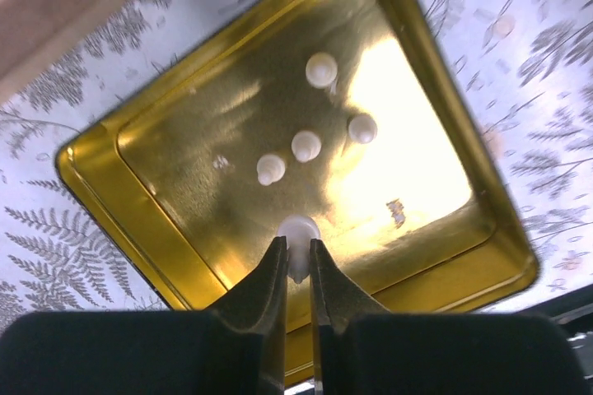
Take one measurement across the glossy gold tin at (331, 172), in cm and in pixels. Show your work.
Physical size ≈ 18.4 cm
Opposite edges: (136, 265), (465, 110)
Size in pixels = sqrt((465 - 136)^2 + (265 - 110)^2) = 364 px
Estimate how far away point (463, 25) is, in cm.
17.6
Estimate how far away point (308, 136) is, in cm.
19.3
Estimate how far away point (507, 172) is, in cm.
20.0
